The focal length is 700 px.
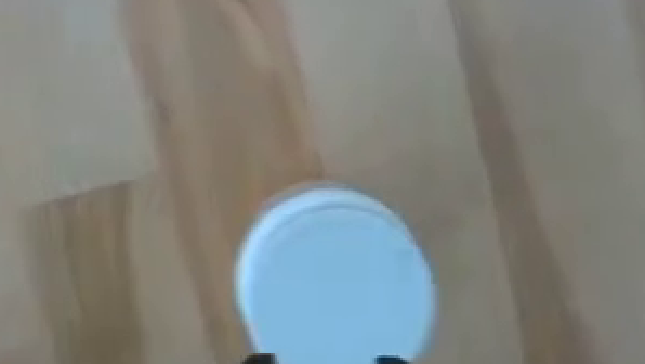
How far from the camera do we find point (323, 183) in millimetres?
203

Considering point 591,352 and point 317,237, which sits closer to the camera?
point 317,237

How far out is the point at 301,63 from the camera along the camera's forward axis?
20.1 centimetres

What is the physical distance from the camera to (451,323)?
0.208 meters

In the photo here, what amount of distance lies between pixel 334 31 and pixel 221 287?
0.079 meters

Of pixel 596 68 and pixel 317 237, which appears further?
pixel 596 68

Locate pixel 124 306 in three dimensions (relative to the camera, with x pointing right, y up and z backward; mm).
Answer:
(-58, -36, -199)

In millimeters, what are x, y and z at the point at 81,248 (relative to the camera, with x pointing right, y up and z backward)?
(-70, -19, -197)

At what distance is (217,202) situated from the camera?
20.0cm

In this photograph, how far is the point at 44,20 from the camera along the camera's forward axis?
0.638 feet

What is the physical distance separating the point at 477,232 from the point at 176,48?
0.330 ft

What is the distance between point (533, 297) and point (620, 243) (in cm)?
3.0

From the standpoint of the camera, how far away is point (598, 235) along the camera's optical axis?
21.1 cm

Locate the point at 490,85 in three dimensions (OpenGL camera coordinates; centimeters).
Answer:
(4.7, 2.6, -20.7)

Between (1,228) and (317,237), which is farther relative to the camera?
(1,228)

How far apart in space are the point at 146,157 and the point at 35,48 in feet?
0.139

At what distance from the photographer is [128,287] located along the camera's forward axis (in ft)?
0.652

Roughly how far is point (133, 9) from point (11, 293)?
0.088 meters

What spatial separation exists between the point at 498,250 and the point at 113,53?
0.405 feet

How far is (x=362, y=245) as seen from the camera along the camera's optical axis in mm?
137

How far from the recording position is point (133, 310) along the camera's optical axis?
199 millimetres
